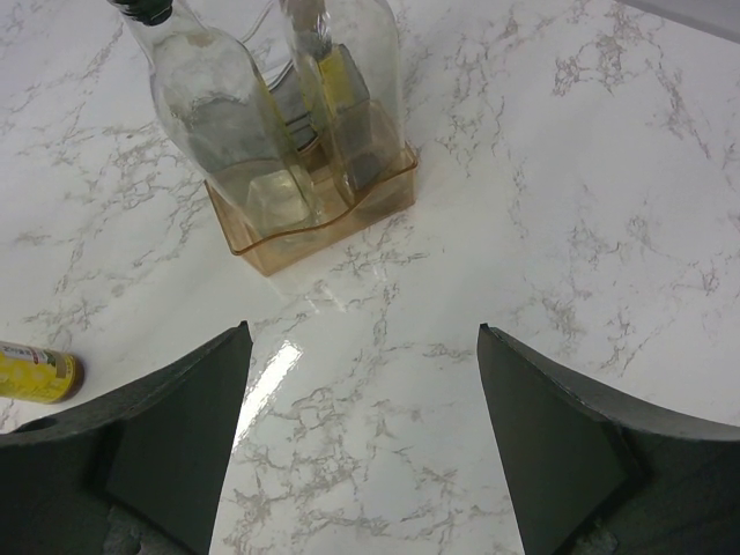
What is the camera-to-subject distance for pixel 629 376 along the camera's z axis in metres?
0.339

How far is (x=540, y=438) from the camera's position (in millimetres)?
98

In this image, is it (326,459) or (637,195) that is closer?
(326,459)

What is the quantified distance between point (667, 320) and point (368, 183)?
0.845 ft

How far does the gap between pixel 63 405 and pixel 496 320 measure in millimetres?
379

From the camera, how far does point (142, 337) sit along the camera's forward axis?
1.319ft

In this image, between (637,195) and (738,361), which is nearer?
(738,361)

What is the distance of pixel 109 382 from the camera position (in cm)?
39.2

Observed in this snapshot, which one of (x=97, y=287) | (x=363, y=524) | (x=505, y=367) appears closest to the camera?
(x=505, y=367)

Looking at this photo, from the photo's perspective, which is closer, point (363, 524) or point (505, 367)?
point (505, 367)

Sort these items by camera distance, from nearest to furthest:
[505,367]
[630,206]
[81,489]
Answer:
[81,489] < [505,367] < [630,206]

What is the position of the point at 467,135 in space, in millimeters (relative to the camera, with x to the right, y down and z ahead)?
(95, -136, 430)

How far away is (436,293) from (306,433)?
154 millimetres

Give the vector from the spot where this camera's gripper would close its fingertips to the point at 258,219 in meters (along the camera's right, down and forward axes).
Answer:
(-0.077, -0.064, 0.177)

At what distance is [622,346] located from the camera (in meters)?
0.347

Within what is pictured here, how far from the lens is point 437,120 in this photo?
0.440 m

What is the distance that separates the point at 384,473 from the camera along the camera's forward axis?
0.338 meters

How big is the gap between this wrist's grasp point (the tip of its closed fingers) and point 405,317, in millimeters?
231

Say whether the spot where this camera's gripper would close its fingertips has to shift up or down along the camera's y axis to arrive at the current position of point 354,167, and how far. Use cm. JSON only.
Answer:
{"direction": "up", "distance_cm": 10.2}

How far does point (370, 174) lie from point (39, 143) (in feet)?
1.327

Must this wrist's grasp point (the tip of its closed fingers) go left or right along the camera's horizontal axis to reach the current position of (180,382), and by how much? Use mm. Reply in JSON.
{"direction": "left", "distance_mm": 39}

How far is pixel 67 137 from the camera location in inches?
19.56

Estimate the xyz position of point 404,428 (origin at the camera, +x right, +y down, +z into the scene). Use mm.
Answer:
(28, 115, 347)

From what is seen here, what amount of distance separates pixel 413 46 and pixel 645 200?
0.277m

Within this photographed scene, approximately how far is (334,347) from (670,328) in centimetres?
26.4

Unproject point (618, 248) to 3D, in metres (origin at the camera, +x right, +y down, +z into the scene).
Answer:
(0.208, -0.026, 0.374)

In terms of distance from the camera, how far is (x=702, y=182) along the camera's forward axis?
0.384 meters
